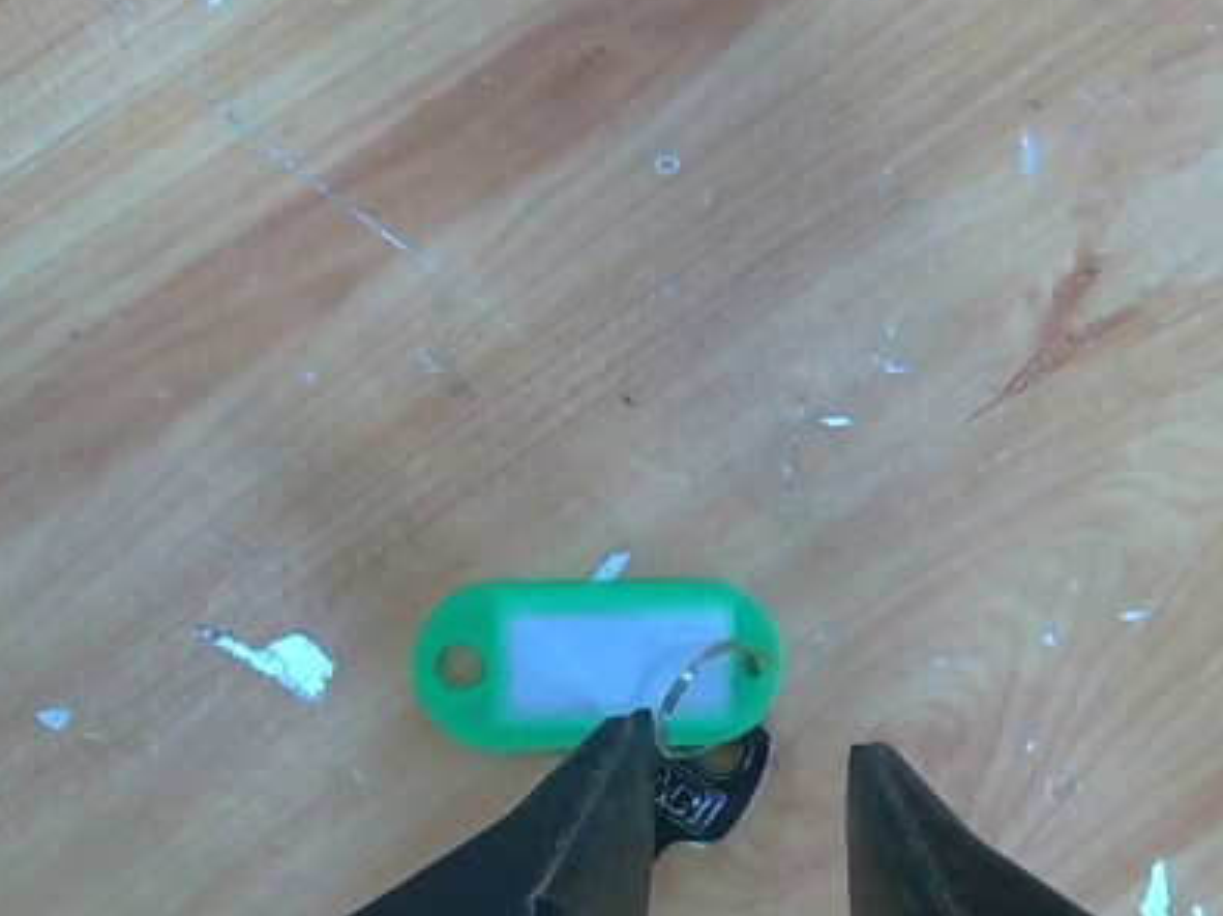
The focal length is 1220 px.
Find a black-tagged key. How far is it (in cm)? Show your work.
Location: (706, 796)
Endpoints: (700, 756), (725, 833)
Size in pixels = sqrt((725 - 700)**2 + (833 - 756)**2) = 81 px
Physical size ~ 1.2 cm
Depth = focal length * physical size / size in pixels = 1220 * 1.2 / 81 = 18.1 cm
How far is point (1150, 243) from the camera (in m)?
0.17
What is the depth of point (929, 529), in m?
0.17
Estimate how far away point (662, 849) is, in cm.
16.8
